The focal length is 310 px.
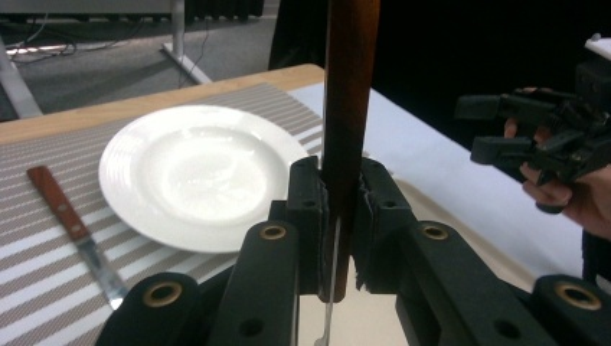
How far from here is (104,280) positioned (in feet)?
0.804

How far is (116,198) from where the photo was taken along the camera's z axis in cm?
26.5

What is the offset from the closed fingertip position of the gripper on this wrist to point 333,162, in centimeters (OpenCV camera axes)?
(-0.2, -1.1, -2.7)

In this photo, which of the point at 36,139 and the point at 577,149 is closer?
the point at 577,149

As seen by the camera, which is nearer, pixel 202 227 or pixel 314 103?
pixel 202 227

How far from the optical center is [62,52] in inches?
60.69

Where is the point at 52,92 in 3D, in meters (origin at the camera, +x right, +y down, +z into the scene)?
(-1.080, -0.345, 1.324)

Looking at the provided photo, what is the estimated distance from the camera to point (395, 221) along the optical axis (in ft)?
0.250

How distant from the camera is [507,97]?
315 mm

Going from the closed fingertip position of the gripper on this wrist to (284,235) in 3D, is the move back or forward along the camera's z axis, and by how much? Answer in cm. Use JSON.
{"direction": "back", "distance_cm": 4.3}

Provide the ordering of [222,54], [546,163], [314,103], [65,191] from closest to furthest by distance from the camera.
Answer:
[546,163], [65,191], [314,103], [222,54]

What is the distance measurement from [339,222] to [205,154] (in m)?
0.306

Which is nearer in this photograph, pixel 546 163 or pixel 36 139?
pixel 546 163

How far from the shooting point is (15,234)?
25.5cm

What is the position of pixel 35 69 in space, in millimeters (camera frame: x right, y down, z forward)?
(-1216, -467, 1397)

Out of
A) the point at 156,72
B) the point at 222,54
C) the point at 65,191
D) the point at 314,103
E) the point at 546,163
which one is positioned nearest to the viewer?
the point at 546,163

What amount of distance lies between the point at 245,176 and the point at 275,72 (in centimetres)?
34.8

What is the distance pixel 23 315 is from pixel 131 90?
149.6cm

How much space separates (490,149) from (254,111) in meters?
0.331

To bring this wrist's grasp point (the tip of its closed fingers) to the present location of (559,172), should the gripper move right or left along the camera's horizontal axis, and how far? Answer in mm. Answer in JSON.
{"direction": "right", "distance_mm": 184}

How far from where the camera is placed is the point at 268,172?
14.64 inches

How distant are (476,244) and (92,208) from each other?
425 mm

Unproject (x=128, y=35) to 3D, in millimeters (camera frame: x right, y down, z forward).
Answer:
(-1051, -823, 1847)

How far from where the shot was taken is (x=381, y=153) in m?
0.488

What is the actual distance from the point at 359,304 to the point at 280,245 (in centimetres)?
25.2

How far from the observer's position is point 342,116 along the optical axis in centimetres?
8.1

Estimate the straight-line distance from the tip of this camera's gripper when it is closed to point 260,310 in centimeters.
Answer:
6.7
